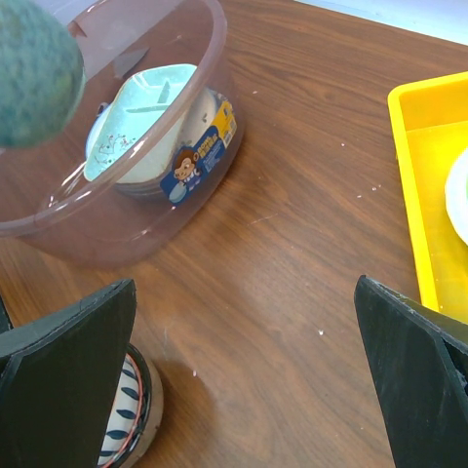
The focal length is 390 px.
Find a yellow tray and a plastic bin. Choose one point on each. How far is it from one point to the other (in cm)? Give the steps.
Yellow tray: pixel (440, 114), depth ≈ 43.8 cm
Plastic bin: pixel (32, 195), depth ≈ 59.5 cm
Difference in the image plane ≈ 56.3 cm
Depth difference = 59.5 − 43.8 = 15.7 cm
Distance = √(difference in the image plane² + depth difference²) = √(56.3² + 15.7²) = 58.4 cm
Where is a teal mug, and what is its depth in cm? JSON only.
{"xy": [7, 80], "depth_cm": 24.1}
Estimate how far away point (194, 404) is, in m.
0.391
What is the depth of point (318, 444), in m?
0.336
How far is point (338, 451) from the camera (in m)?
0.328
